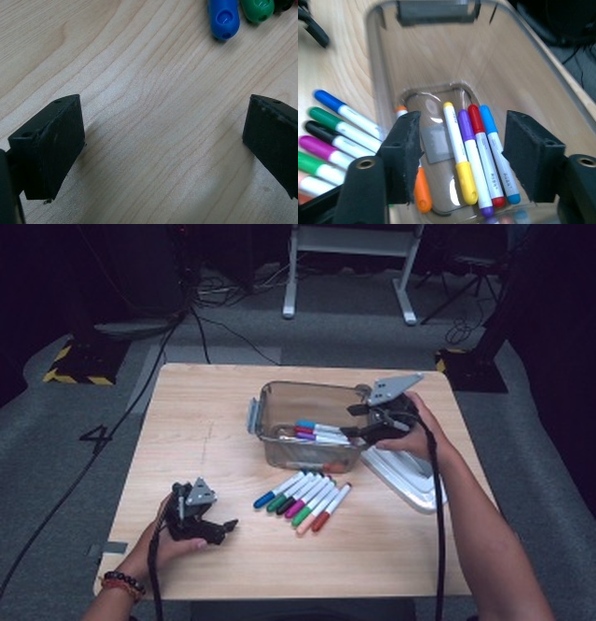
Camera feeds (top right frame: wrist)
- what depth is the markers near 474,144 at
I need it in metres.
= 0.256
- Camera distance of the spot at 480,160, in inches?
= 9.8
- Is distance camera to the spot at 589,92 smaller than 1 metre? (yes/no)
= no
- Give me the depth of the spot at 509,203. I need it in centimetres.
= 23.4
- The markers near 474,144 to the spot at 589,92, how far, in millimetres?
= 1387
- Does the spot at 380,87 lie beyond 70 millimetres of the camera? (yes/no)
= yes
